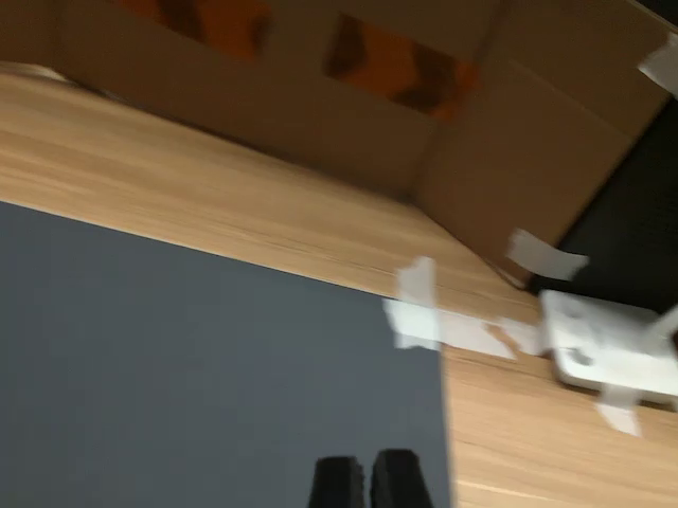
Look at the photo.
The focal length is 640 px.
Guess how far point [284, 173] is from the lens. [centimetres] About 57.0 cm.
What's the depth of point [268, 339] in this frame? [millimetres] About 442 mm.
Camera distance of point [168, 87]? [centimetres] About 55.4 cm.
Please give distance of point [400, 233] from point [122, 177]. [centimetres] About 23.4 cm.
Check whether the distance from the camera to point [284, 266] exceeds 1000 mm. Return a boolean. False
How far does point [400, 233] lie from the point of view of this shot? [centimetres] About 56.0 cm.
